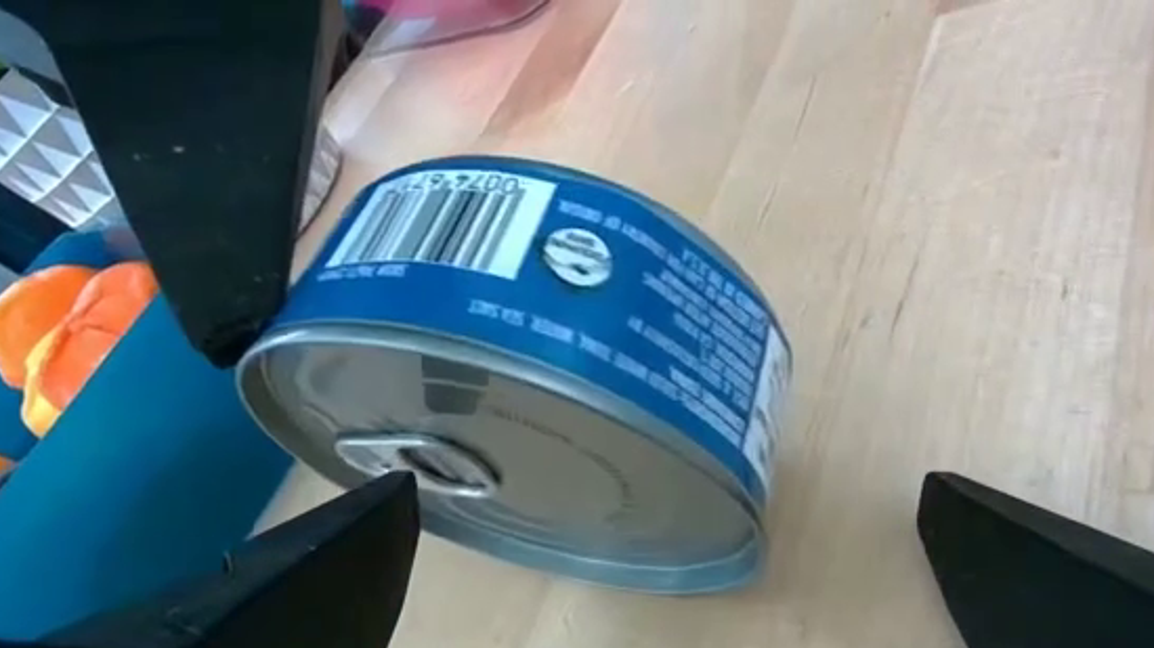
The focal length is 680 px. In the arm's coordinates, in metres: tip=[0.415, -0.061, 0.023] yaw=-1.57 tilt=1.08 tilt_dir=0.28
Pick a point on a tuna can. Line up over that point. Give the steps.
Tuna can: at (521, 347)
Spot straight below the gripper: (658, 500)
Error right in the image ≈ 0.002 m
Error up in the image ≈ -0.002 m
Image right, in the arm's axes = (cos(yaw), sin(yaw)) = (cos(-1.57), sin(-1.57)) = (0.001, -1.000)
Image up, in the arm's axes = (-sin(yaw), cos(yaw)) = (1.000, 0.001)
Move = error right · image right + error up · image up = 0.002 · (0.001, -1.000) + (-0.002) · (1.000, 0.001) = (-0.002, -0.002) m
New position = tip + move = (0.415, -0.061) + (-0.002, -0.002) = (0.413, -0.063) m
Distance to move = √((-0.002)² + (-0.002)²) = 0.003 m
Lined up already (within 0.02 m)? 0.003 < 0.02, so yes
